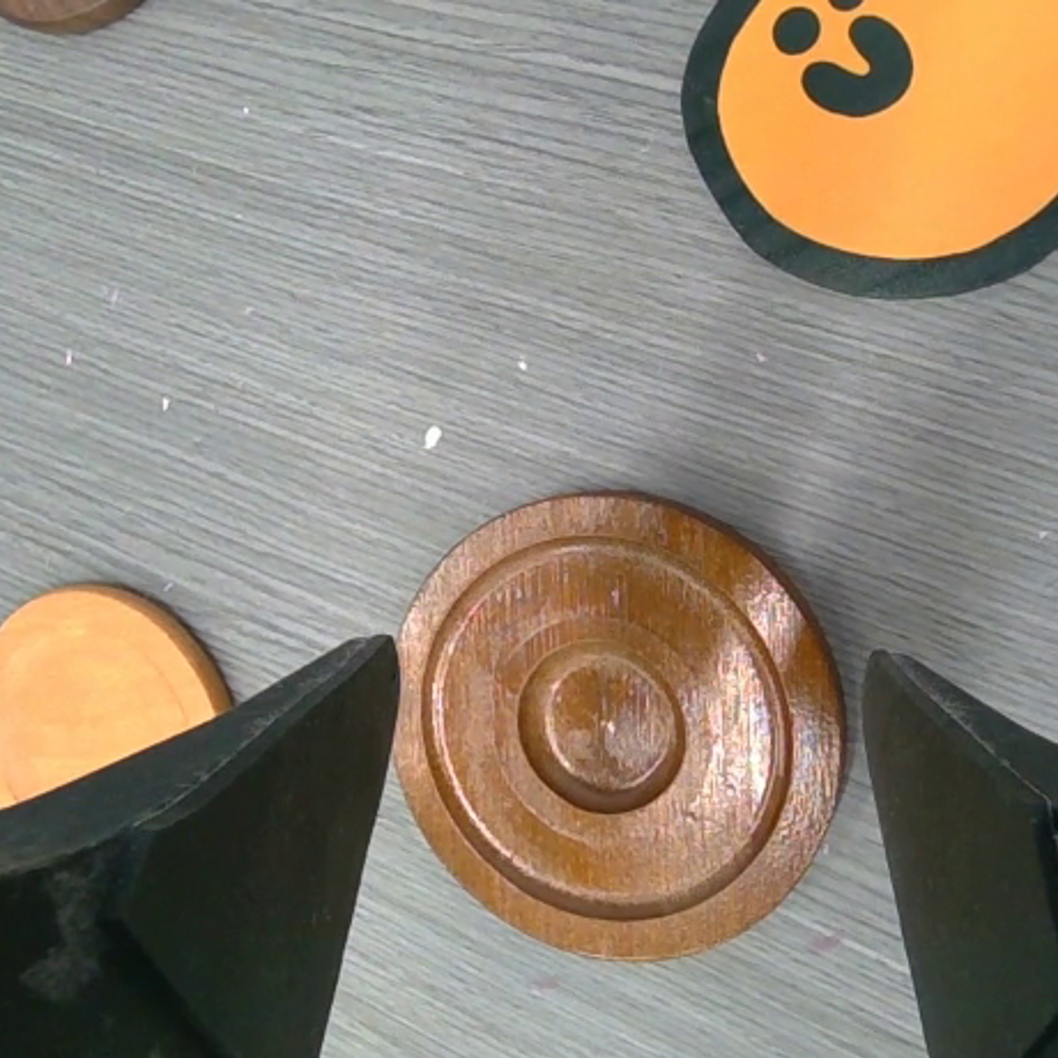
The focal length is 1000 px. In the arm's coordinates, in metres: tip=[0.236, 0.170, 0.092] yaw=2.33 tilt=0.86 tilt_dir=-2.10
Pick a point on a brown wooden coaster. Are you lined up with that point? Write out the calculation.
Brown wooden coaster: pixel (624, 707)
Where the gripper would land, going straight down: (724, 613)
Gap right in the picture ≈ -0.024 m
Gap up in the picture ≈ -0.024 m
Picture right, in the arm's axes = (cos(yaw), sin(yaw)) = (cos(2.33), sin(2.33)) = (-0.688, 0.725)
Picture up, in the arm's axes = (-sin(yaw), cos(yaw)) = (-0.725, -0.688)
Move = gap right · picture right + gap up · picture up = -0.024 · (-0.688, 0.725) + (-0.024) · (-0.725, -0.688) = (0.034, -0.001) m
New position = tip + move = (0.236, 0.170) + (0.034, -0.001) = (0.270, 0.169) m
Length of the move = √(0.034² + (-0.001)²) = 0.034 m
Lined up (within 0.02 m)? 0.034 ≥ 0.02, so no
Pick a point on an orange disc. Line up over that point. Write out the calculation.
Orange disc: pixel (95, 672)
Where the gripper would land, going straight down: (724, 613)
Gap right in the picture ≈ -0.178 m
Gap up in the picture ≈ -0.025 m
Picture right, in the arm's axes = (cos(yaw), sin(yaw)) = (cos(2.33), sin(2.33)) = (-0.688, 0.725)
Picture up, in the arm's axes = (-sin(yaw), cos(yaw)) = (-0.725, -0.688)
Move = gap right · picture right + gap up · picture up = -0.178 · (-0.688, 0.725) + (-0.025) · (-0.725, -0.688) = (0.141, -0.112) m
New position = tip + move = (0.236, 0.170) + (0.141, -0.112) = (0.377, 0.058) m
Length of the move = √(0.141² + (-0.112)²) = 0.180 m
Lined up already (within 0.02 m)? 0.180 ≥ 0.02, so no
